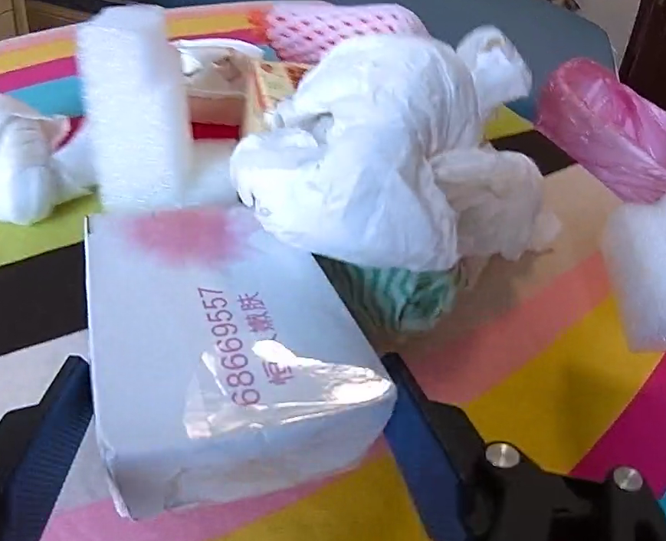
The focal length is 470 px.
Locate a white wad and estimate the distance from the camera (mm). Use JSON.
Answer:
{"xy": [7, 162], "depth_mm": 153}

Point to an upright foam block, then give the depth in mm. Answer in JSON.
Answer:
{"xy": [133, 116], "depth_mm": 160}

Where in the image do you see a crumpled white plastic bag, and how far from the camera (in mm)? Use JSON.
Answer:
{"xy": [382, 154], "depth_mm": 105}

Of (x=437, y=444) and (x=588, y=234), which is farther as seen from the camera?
(x=588, y=234)

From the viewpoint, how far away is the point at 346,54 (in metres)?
0.111

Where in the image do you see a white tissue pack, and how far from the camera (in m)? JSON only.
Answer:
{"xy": [221, 353], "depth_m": 0.103}

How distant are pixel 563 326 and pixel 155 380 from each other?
18.1 centimetres

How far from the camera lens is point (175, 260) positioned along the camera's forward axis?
12.2 centimetres

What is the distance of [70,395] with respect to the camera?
89 millimetres

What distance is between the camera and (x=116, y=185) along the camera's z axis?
181mm

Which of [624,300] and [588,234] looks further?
[588,234]

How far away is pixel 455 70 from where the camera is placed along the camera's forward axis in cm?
11.3

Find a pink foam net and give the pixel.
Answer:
(336,24)

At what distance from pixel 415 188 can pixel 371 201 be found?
11 millimetres

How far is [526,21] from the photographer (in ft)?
4.166

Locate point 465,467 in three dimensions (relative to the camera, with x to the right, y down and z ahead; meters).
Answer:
(0.025, 0.035, 0.079)

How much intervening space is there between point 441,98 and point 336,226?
4.2 cm

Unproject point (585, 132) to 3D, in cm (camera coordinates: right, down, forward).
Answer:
(20.5, -10.2, 32.6)

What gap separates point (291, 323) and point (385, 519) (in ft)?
0.233

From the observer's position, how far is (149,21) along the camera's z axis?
0.154 meters

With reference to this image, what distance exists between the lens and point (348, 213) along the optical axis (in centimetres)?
11.0

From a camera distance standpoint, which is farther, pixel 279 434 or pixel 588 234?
pixel 588 234
